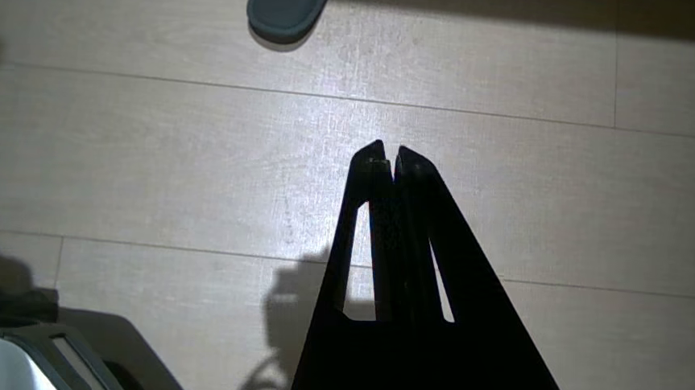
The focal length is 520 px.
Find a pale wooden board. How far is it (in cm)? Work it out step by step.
Pixel: (168, 163)
Opposite edges: (311, 253), (327, 98)
Apparent size = √((327 − 311)² + (253 − 98)²) = 156 px
Physical size ≈ 18.2 cm
Distance from the camera = focal length × physical size / apparent size = 520 × 18.2 / 156 = 60.7 cm
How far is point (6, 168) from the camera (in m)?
0.593
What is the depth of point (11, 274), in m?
0.578
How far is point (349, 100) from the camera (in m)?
0.617
